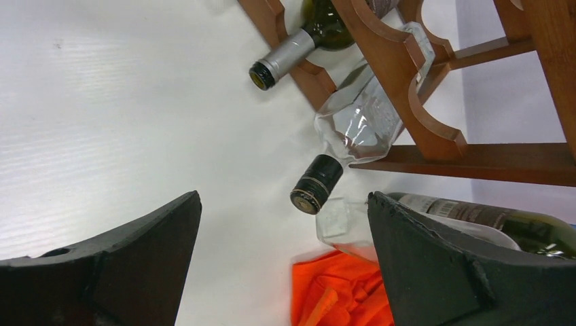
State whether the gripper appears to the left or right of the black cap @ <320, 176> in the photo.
left

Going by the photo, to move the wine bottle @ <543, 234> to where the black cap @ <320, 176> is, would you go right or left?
left

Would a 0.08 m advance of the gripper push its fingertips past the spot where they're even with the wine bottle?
yes

